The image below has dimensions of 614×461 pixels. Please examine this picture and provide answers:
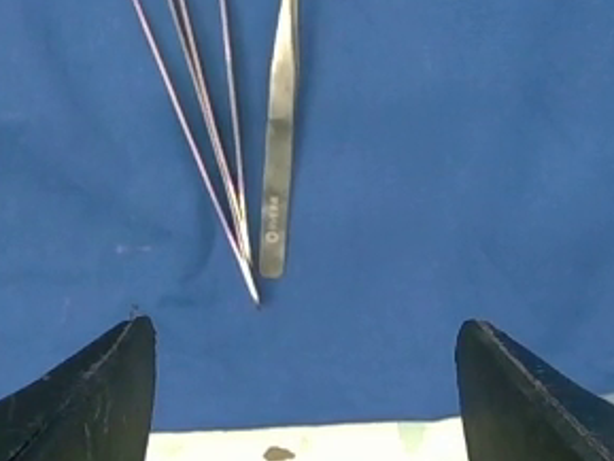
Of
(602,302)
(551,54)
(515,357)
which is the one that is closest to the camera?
(515,357)

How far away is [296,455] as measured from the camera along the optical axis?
1.157 feet

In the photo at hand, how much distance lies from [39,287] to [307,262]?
10.8 centimetres

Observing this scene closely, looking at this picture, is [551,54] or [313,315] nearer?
[551,54]

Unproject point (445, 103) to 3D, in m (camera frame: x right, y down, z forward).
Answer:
(0.050, -0.046, 0.306)

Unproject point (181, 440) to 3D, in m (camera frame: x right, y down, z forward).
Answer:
(-0.053, 0.089, 0.354)

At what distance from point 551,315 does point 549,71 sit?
0.09 m

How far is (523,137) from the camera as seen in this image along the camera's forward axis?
0.31 metres

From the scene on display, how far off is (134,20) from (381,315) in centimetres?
14.5

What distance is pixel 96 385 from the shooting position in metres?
0.11

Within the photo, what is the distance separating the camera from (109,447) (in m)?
0.12

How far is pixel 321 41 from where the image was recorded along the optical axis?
11.90 inches

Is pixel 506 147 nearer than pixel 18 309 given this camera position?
Yes

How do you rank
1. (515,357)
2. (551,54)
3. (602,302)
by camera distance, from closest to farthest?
(515,357), (551,54), (602,302)

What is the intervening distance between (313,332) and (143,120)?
0.10 metres

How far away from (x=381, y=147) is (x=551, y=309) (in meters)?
0.09

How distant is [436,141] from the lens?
309 mm

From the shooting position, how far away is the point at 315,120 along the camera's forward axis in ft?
1.02

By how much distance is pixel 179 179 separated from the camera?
1.042ft

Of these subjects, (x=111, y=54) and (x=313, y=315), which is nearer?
(x=111, y=54)

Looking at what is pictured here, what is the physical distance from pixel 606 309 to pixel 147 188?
182mm

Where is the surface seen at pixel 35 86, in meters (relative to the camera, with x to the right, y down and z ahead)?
(-0.101, -0.054, 0.311)

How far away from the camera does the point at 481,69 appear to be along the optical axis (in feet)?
0.99
